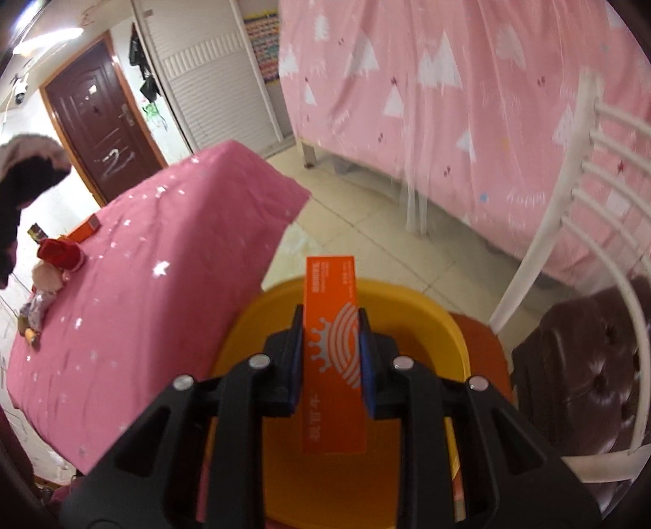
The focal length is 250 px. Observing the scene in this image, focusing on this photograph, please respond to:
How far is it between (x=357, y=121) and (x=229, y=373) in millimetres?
1202

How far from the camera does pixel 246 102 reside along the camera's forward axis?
1.69 m

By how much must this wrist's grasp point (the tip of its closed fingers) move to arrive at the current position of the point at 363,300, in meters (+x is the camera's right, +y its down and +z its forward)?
(0.030, 0.005, 0.105)

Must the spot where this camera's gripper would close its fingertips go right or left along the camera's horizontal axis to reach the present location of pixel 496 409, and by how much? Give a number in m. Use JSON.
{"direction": "right", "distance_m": 0.048}

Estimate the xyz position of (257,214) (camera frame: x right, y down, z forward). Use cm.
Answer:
(-8.6, -5.0, 28.5)

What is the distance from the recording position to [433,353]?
21.7 centimetres

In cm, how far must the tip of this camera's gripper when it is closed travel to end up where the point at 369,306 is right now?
11.5

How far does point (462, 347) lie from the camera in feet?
0.57

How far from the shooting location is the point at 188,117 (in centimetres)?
148.7

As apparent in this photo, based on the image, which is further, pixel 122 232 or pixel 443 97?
pixel 443 97

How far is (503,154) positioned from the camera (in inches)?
23.25

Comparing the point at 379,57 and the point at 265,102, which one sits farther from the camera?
the point at 265,102

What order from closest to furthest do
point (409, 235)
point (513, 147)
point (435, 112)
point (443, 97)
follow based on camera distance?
point (513, 147)
point (443, 97)
point (435, 112)
point (409, 235)

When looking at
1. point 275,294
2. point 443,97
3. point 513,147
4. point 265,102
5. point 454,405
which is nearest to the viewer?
point 454,405

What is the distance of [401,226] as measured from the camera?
3.813 feet

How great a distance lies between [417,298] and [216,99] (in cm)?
207.4

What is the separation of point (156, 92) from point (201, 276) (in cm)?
206.5

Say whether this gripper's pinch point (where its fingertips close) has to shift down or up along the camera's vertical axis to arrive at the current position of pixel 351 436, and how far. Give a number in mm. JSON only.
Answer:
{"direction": "down", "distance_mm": 33}

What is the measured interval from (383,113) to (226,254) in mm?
982

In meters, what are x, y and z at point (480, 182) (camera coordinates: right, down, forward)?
(0.483, -0.240, 0.678)

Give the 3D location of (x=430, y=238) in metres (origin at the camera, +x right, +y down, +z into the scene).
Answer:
(0.455, -0.082, 1.074)

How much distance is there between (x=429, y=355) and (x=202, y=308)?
0.690 ft

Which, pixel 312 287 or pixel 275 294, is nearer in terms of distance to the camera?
pixel 312 287

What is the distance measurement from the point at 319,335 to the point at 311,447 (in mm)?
48

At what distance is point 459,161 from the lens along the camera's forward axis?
721 mm

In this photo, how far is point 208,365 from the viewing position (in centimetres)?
15.1

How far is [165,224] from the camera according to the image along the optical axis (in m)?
0.18
